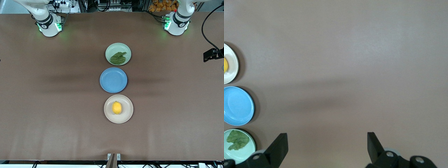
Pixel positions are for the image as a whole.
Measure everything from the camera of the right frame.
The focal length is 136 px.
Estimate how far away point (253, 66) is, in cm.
62.9
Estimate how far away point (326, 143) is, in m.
0.659
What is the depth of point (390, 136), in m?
0.621
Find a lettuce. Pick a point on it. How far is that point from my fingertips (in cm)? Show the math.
Where the fingertips would meet: at (327, 133), depth ≈ 16.4 cm
Lettuce: at (237, 140), depth ≈ 68.8 cm
Forward = object depth - fingertip depth = 68.8 - 16.4 = 52.4 cm
Right of the fingertips ≈ -49.8 cm
Down from the fingertips ≈ 22.7 cm
Straight-line distance = sqrt(forward^2 + right^2 + down^2) = sqrt(52.4^2 + (-49.8)^2 + 22.7^2) = 75.8 cm
